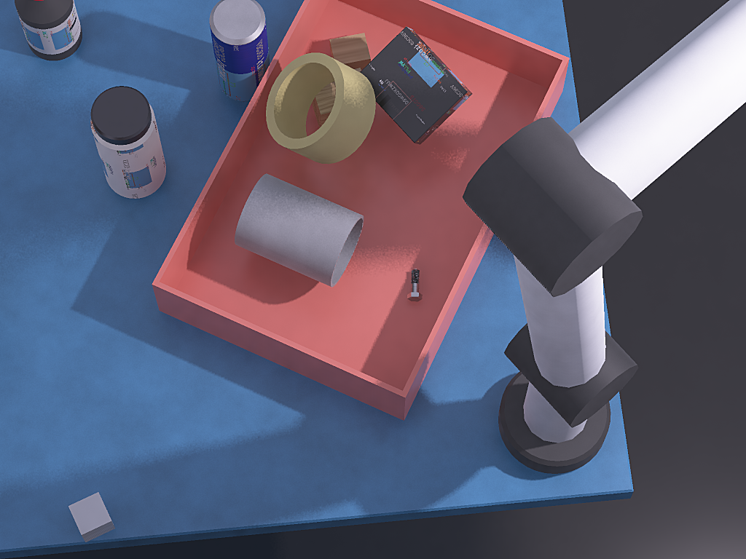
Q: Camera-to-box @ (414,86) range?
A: 6.6 feet
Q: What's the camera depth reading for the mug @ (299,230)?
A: 6.4 feet
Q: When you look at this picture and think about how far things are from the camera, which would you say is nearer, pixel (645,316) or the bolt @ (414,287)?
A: The bolt @ (414,287)
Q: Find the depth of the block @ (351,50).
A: 6.9 feet
